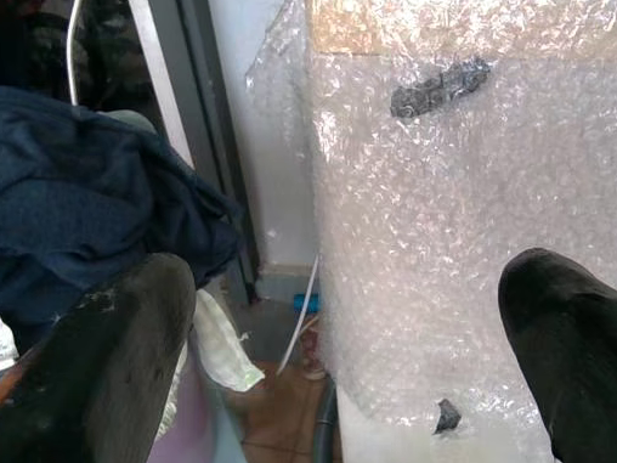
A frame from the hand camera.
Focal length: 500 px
(1) Seen from the camera, which is farther off, pixel (612,323) or pixel (90,281)?
Solution: Pixel (90,281).
(2) Given pixel (112,171) and pixel (281,18), return the one closer to the camera.
Solution: Pixel (281,18).
(3) I want to know how far pixel (420,94) is from the camera. No need to be exact.
Solution: Around 0.27 meters.
(4) Between pixel (303,5) and pixel (202,201), which is at greater depth?
Solution: Pixel (202,201).
(5) Next, the distance between pixel (303,5) and pixel (281,18). No need to be exact.
Solution: Around 0.02 meters.
